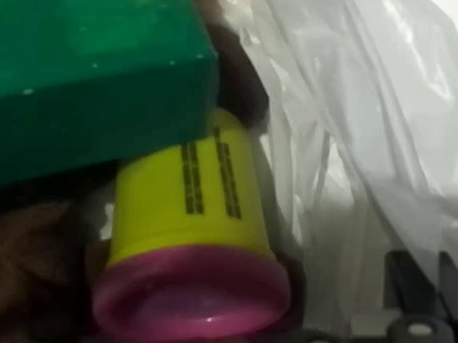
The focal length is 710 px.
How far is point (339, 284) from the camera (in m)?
0.210
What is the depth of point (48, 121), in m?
0.159
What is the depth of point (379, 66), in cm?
19.0
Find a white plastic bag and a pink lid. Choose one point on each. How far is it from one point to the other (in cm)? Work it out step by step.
White plastic bag: at (380, 142), depth ≈ 18.5 cm
Pink lid: at (194, 291), depth ≈ 18.1 cm
Difference in the image plane ≈ 6.1 cm
Depth difference = 18.5 - 18.1 = 0.4 cm
Total distance = √(difference in the image plane² + depth difference²) = √(6.1² + 0.4²) = 6.1 cm
